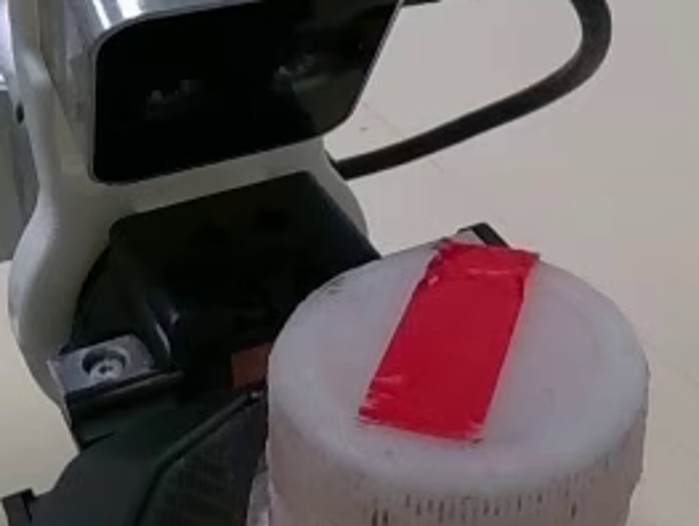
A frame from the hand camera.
- Next: pixel x=402, y=460 or pixel x=195, y=211, which is closer to the camera?
A) pixel x=402, y=460 B) pixel x=195, y=211
- A
- Estimate the distance between the camera and pixel x=604, y=370.
A) 4in B) 9in
- A
- Are the camera and pixel x=583, y=439 separated by more than 8.1in?
A) Yes B) No
- B
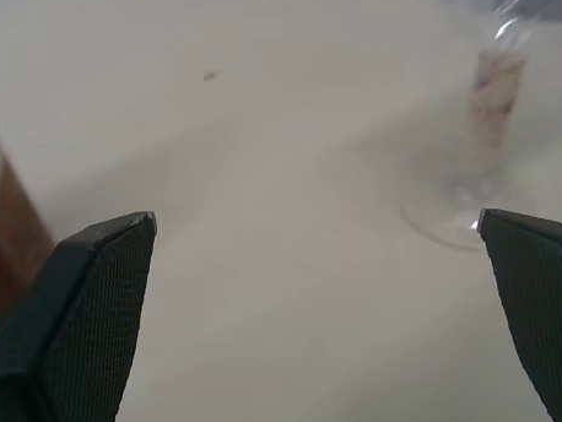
- Next: pixel x=112, y=303 or pixel x=403, y=178, which is closer to the camera?
A) pixel x=403, y=178 B) pixel x=112, y=303
- B
- Estimate the distance between the camera and pixel x=546, y=16.
A) 11in B) 6in
- B
- Are the camera and pixel x=504, y=198 separated by more than 19in?
A) No B) Yes
- A
